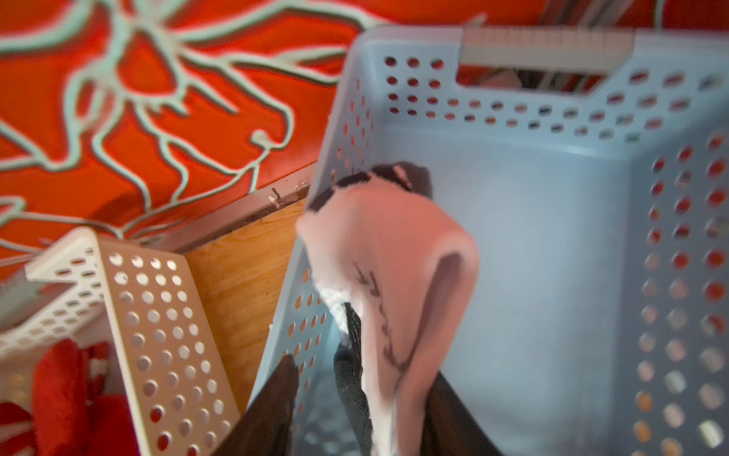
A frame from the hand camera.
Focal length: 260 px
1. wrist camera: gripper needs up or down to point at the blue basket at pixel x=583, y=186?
up
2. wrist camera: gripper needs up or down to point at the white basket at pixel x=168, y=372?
down
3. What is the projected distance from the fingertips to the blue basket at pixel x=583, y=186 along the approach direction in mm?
114 millimetres
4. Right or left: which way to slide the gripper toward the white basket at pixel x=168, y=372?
left
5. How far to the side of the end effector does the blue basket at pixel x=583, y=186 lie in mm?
162 millimetres to the right
